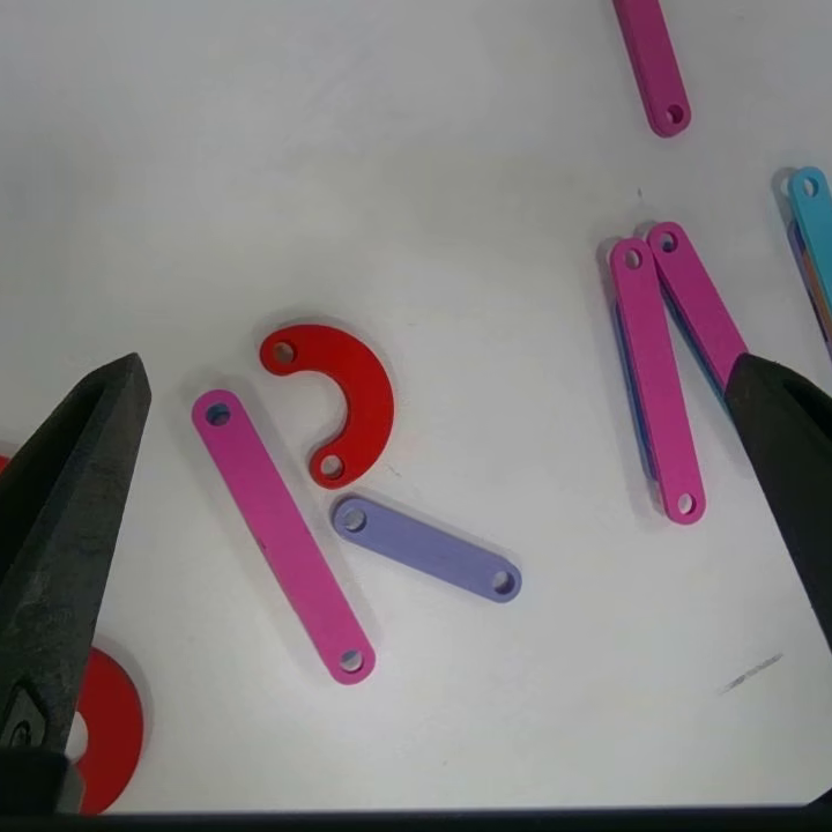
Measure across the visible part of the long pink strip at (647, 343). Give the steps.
Physical size: about 13.0 cm
Opposite edges: (625, 240), (686, 523)
Apparent size = sqrt((686 - 625)^2 + (523 - 240)^2) = 289 px
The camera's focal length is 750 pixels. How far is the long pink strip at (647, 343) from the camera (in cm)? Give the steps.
Depth = focal length * physical size / apparent size = 750 * 13.0 / 289 = 33.7 cm
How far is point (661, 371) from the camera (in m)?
0.33
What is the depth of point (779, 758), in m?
0.35
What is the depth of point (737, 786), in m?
0.35
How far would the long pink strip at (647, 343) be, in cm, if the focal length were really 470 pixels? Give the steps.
Depth = focal length * physical size / apparent size = 470 * 13.0 / 289 = 21.1 cm
